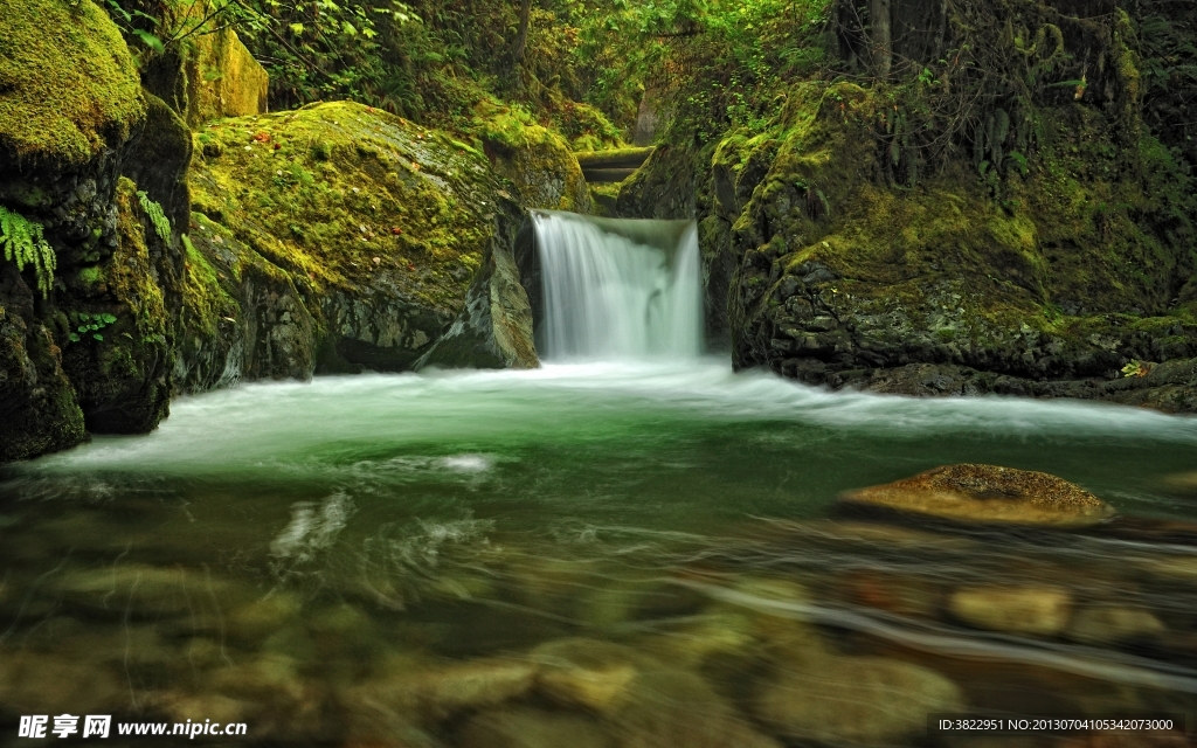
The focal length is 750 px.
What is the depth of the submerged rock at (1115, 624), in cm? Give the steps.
Edges: (1067, 629), (1164, 626)
Real size ≈ 32.8 cm
Size in the image = sqrt((1164 - 1067)^2 + (629 - 626)^2) = 97 px
Depth = focal length * real size / size in the image = 750 * 32.8 / 97 = 253.6 cm
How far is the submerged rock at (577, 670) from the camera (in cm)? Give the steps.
Edges: (529, 656), (637, 678)
Real size ≈ 32.7 cm
Size in the image = sqrt((637 - 529)^2 + (678 - 656)^2) = 110 px
Depth = focal length * real size / size in the image = 750 * 32.7 / 110 = 223.0 cm
